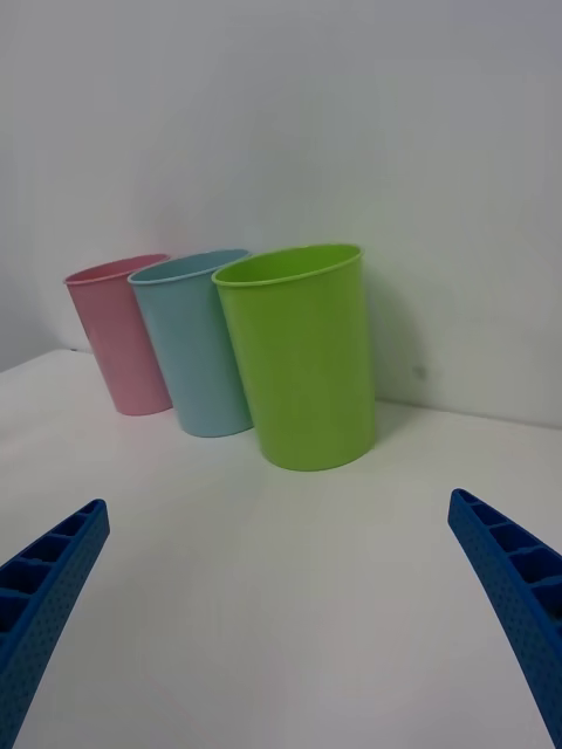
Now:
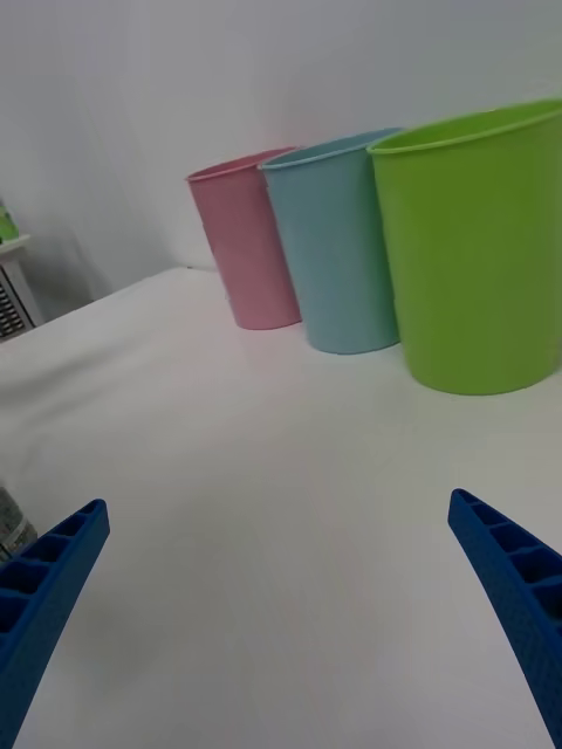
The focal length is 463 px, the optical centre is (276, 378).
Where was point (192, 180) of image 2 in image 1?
[70, 284]
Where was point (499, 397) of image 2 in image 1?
[330, 472]
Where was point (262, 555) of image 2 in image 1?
[125, 631]
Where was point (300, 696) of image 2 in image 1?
out of view
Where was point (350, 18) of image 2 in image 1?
[206, 164]
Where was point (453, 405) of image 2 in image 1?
[295, 481]
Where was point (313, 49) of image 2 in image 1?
[178, 181]
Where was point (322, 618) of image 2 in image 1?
[173, 679]
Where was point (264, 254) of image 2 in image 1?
[138, 349]
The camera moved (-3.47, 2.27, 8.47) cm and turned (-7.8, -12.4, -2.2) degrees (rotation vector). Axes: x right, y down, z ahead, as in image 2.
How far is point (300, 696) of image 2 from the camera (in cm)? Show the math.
In image 1: out of view, so can't triangulate
Depth ≈ 24.2 cm
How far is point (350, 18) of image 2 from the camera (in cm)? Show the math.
In image 1: (206, 164)
Lens distortion: too large to triangulate
Depth ≈ 51.4 cm
